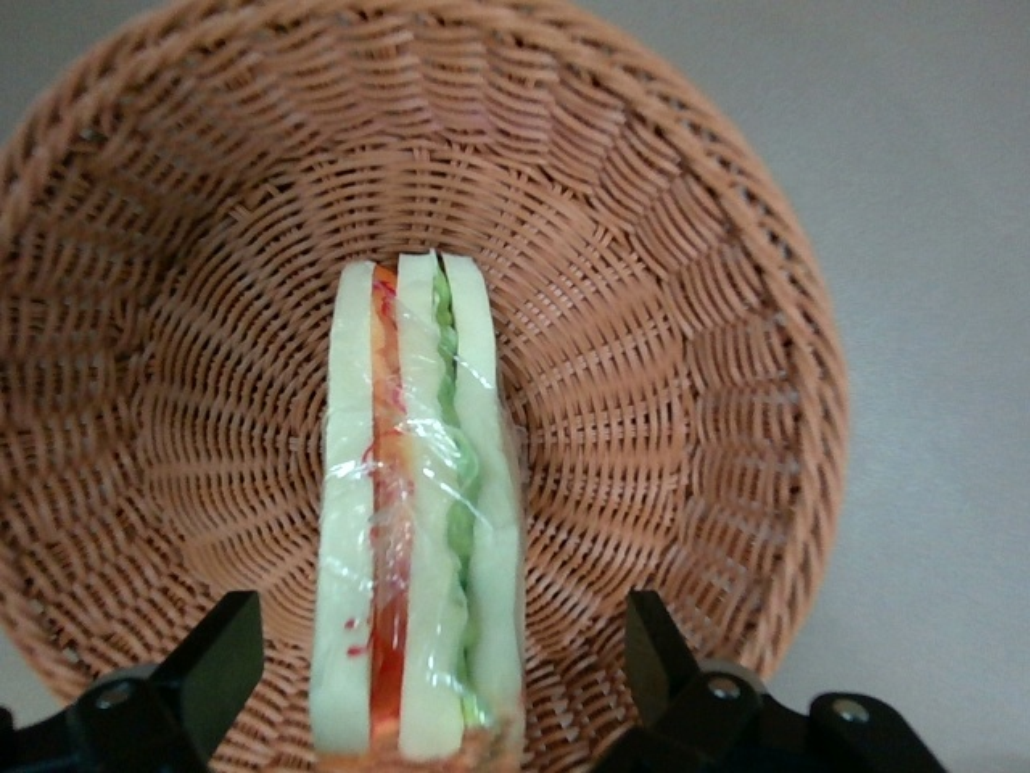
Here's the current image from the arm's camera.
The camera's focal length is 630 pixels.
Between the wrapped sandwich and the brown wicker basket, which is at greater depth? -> The brown wicker basket
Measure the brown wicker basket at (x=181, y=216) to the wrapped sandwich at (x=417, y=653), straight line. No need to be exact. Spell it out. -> Eighteen centimetres
